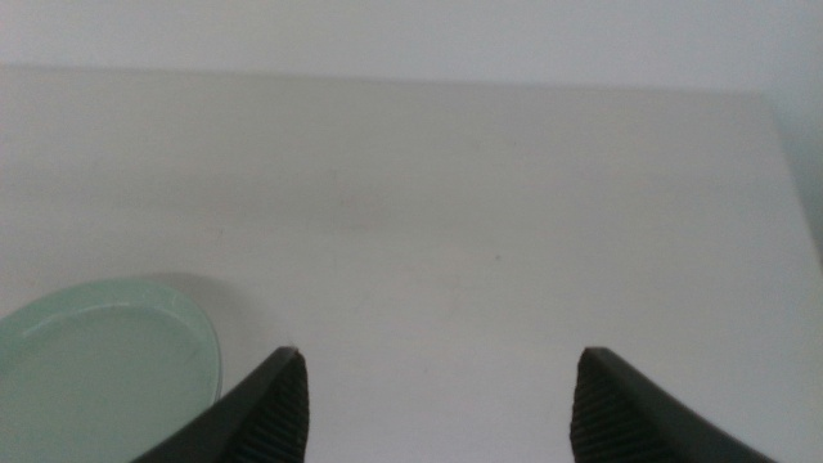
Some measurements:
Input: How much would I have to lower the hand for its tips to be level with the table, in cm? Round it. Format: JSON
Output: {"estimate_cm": 24}
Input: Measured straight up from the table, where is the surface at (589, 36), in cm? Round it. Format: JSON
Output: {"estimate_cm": 5}
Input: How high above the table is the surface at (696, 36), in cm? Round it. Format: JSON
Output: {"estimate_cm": 5}
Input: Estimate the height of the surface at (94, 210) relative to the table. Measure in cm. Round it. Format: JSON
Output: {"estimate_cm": 0}
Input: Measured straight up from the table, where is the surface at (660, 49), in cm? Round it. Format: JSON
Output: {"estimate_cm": 4}
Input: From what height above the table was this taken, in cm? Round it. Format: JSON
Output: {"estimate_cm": 35}
